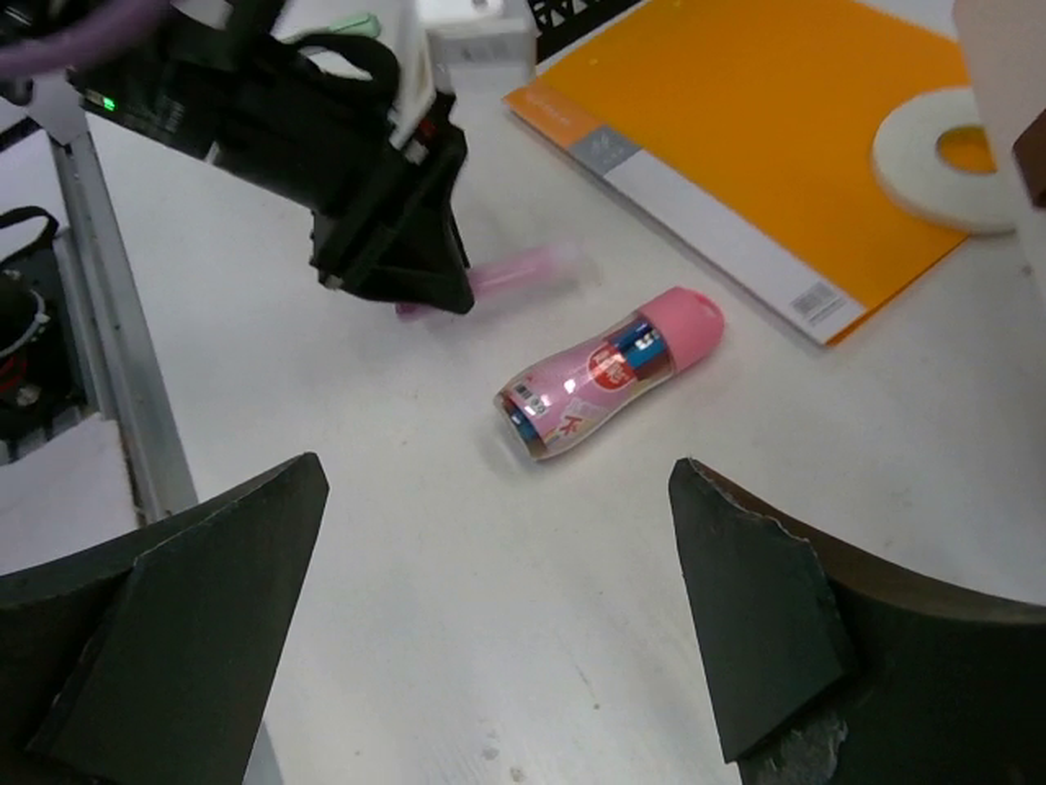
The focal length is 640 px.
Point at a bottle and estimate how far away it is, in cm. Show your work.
Pixel: (567, 393)
Endpoints: (515, 431), (708, 299)
Size in the image = √((708 - 515)² + (431 - 299)²) = 234 px
Real size ≈ 13.0 cm
Depth = focal length · real size / size in the image = 640 · 13.0 / 234 = 35.6 cm
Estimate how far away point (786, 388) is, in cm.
34.9
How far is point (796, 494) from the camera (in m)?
0.322
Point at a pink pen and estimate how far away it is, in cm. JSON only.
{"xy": [540, 265], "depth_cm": 40.1}
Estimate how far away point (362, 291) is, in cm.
33.5
